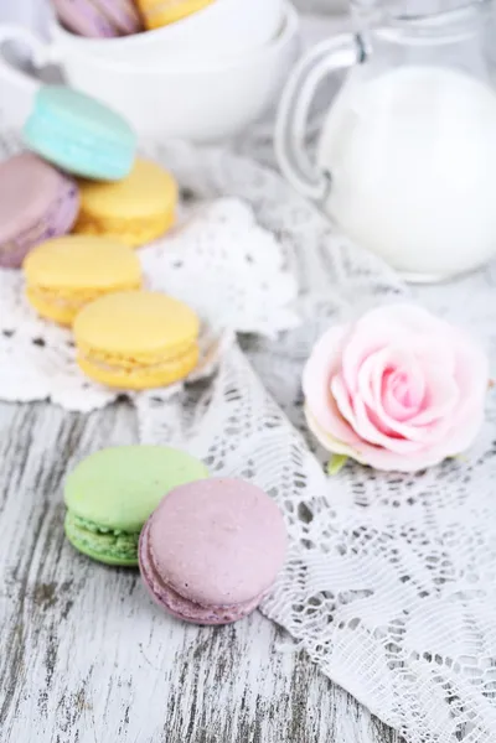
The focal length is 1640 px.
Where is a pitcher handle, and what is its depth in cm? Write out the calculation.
Pixel: (300, 112)
Edge pixels: (292, 183), (326, 40)
Span in pixels = √((326 - 292)² + (183 - 40)²) = 147 px
True span ≈ 6.0 cm
Distance from the camera = focal length × true span / span in pixels = 1640 × 6.0 / 147 = 66.9 cm
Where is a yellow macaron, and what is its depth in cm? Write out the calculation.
Pixel: (137, 339)
Edge pixels: (75, 338), (197, 341)
Span in pixels = √((197 - 75)² + (341 - 338)²) = 122 px
True span ≈ 4.4 cm
Distance from the camera = focal length × true span / span in pixels = 1640 × 4.4 / 122 = 59.1 cm
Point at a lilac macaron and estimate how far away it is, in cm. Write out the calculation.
Pixel: (212, 550)
Edge pixels: (159, 603), (267, 495)
Span in pixels = √((267 - 159)² + (603 - 495)²) = 153 px
True span ≈ 4.6 cm
Distance from the camera = focal length × true span / span in pixels = 1640 × 4.6 / 153 = 49.3 cm
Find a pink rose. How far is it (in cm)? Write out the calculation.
Pixel: (394, 389)
Edge pixels: (305, 391), (486, 386)
Span in pixels = √((486 - 305)² + (391 - 386)²) = 181 px
True span ≈ 6.1 cm
Distance from the camera = focal length × true span / span in pixels = 1640 × 6.1 / 181 = 55.3 cm
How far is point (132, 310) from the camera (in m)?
0.595
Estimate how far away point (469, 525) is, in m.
0.539
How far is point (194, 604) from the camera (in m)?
0.493
